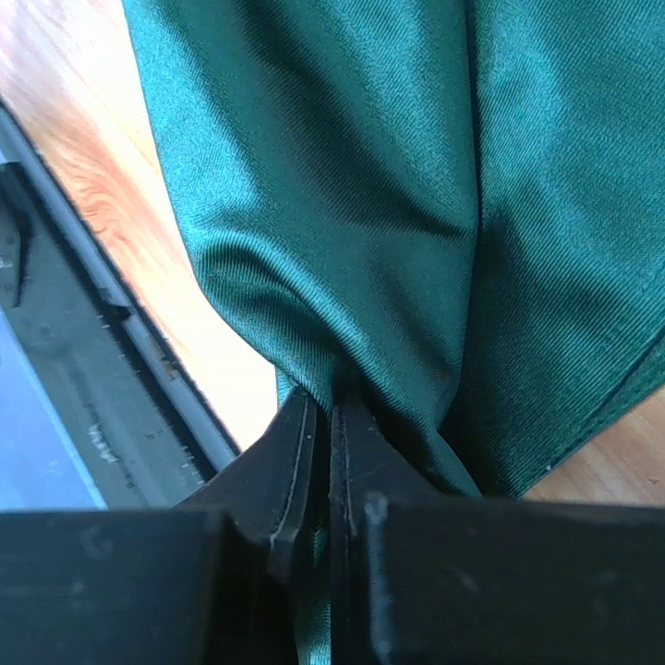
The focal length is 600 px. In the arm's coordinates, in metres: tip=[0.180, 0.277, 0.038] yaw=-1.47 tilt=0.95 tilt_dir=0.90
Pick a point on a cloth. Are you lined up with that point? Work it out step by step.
Cloth: pixel (467, 172)
Spot straight below the gripper: (376, 377)
Gap right in the image ≈ 0.027 m
Gap up in the image ≈ 0.055 m
Image right, in the arm's axes = (cos(yaw), sin(yaw)) = (cos(-1.47), sin(-1.47)) = (0.101, -0.995)
Image up, in the arm's axes = (-sin(yaw), cos(yaw)) = (0.995, 0.101)
Move = gap right · image right + gap up · image up = 0.027 · (0.101, -0.995) + 0.055 · (0.995, 0.101) = (0.057, -0.021) m
Target = tip + move = (0.180, 0.277) + (0.057, -0.021) = (0.237, 0.256) m
Distance to move = √(0.057² + (-0.021)²) = 0.061 m
Lined up (within 0.02 m)? 0.061 ≥ 0.02, so no
